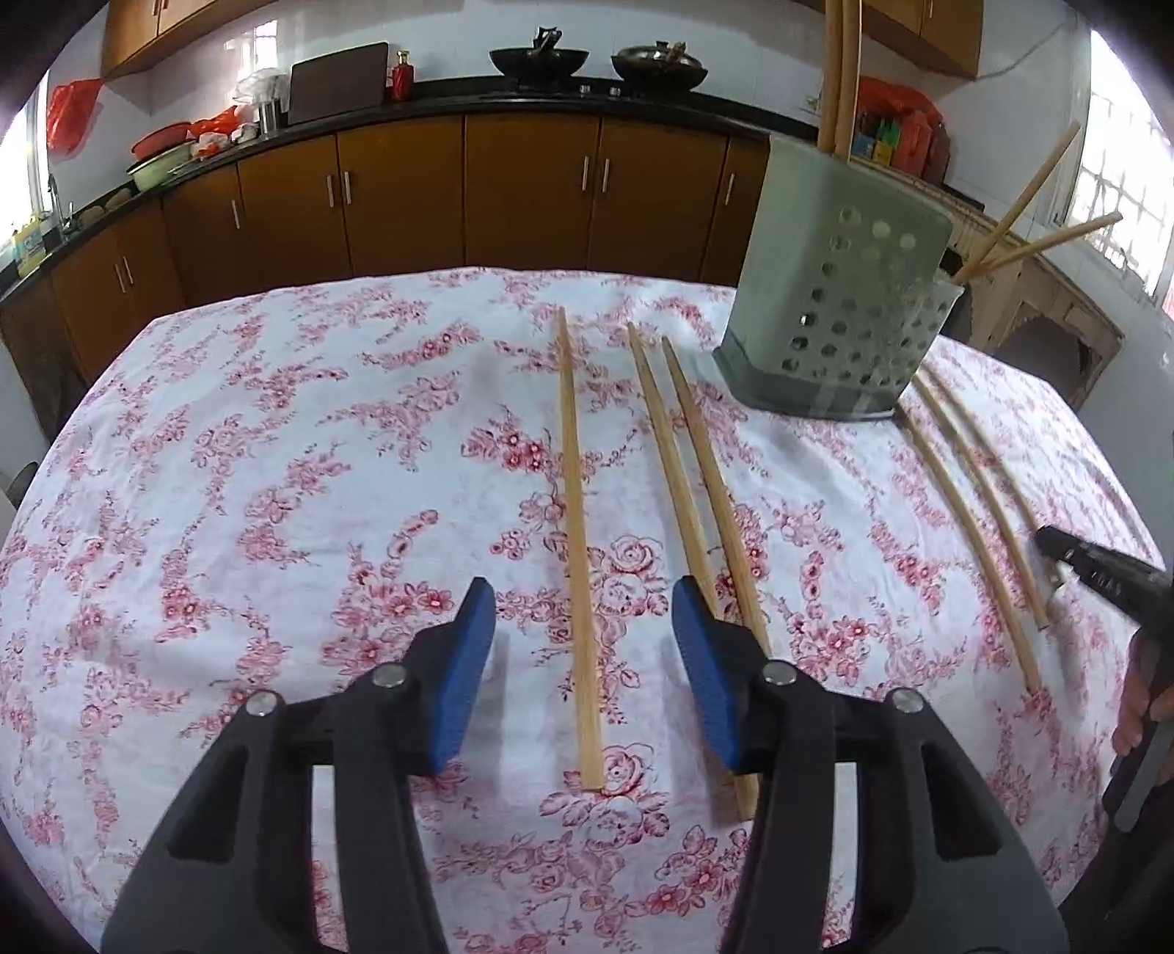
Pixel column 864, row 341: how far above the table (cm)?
~5.6 cm
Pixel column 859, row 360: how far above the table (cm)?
~4.3 cm
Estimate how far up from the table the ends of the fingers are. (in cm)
~2.3 cm
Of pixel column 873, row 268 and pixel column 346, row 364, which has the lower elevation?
Pixel column 346, row 364
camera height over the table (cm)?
~14.4 cm
